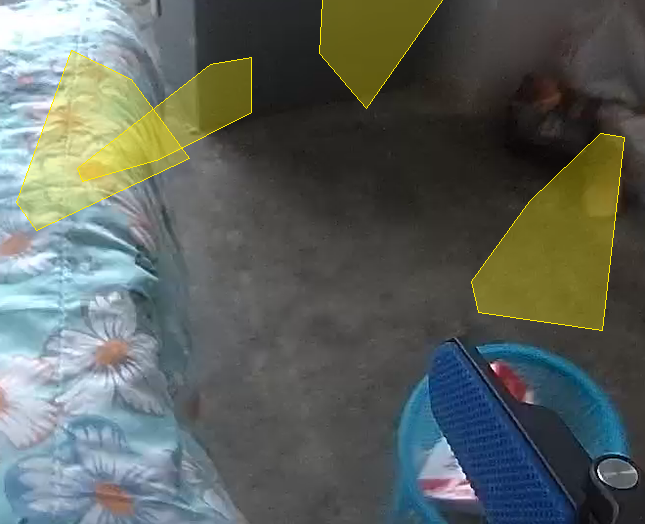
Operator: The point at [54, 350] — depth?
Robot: 263 mm
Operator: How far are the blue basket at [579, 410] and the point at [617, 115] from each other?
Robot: 867 mm
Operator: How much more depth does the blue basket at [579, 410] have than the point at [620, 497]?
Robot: 560 mm
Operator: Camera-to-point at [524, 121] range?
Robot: 1226 mm
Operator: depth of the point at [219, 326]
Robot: 897 mm
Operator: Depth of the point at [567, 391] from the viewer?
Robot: 641 mm
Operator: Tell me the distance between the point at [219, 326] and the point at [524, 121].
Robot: 782 mm
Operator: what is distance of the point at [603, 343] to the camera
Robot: 950 mm
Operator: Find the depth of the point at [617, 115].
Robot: 1241 mm
